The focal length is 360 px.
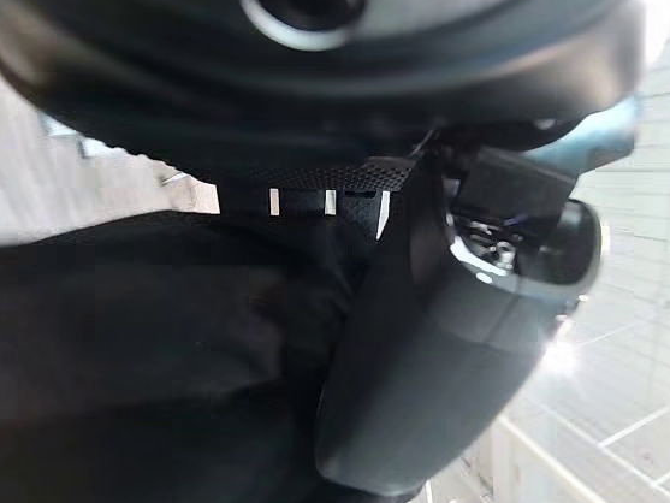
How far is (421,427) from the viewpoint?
8.2 cm

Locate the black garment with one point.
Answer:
(123,367)

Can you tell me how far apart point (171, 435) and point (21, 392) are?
37 millimetres

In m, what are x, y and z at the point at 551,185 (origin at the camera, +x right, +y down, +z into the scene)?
(0.038, -0.011, 0.063)

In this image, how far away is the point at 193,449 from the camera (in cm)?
8.6

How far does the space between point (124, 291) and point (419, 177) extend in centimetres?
8.8

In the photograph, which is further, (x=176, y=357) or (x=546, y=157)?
(x=176, y=357)

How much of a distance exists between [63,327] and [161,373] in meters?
0.03

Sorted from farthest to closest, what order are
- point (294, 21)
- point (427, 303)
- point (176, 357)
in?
point (176, 357)
point (427, 303)
point (294, 21)

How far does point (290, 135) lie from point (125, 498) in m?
0.08

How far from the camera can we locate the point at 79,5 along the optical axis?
43mm

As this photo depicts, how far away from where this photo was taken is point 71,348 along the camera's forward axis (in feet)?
0.31

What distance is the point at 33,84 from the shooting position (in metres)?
0.06

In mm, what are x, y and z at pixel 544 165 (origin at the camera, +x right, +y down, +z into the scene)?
(36, -15, 62)

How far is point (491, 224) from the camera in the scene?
69mm

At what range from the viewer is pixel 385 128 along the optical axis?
0.198ft

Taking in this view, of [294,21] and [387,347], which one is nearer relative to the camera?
[294,21]

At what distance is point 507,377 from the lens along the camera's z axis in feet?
0.24
